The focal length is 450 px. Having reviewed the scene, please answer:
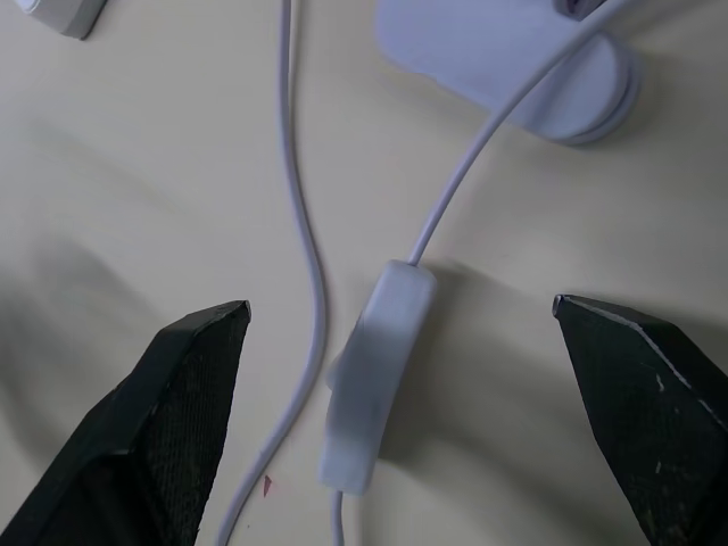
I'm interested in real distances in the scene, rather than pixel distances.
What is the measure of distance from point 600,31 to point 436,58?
0.04 m

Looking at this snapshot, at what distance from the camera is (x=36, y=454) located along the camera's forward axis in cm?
22.8

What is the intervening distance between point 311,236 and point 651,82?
0.342 ft

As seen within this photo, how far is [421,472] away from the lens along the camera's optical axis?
0.12 metres

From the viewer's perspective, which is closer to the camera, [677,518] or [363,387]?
[677,518]

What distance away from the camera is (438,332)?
0.414ft

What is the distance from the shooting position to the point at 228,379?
90 millimetres

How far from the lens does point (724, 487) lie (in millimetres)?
55

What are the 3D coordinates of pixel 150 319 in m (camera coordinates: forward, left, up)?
(0.193, 0.089, -0.021)

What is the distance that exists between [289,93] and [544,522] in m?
0.15

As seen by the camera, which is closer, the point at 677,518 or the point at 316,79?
the point at 677,518

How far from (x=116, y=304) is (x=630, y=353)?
8.08 inches

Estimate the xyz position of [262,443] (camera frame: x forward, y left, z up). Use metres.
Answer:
(0.157, 0.033, -0.061)

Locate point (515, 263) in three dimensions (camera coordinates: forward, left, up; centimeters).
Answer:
(11.7, -4.1, 0.2)

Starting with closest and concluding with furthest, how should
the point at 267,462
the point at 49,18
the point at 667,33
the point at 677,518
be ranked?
the point at 677,518, the point at 667,33, the point at 267,462, the point at 49,18

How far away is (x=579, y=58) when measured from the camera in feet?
0.32

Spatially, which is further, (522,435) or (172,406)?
(522,435)

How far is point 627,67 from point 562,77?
1.3cm

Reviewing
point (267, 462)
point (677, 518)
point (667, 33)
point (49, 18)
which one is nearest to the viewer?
point (677, 518)

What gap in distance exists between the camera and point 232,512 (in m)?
0.16

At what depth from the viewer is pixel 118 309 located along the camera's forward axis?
0.673ft

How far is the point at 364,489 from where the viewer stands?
111 mm

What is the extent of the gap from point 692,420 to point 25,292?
0.30 m
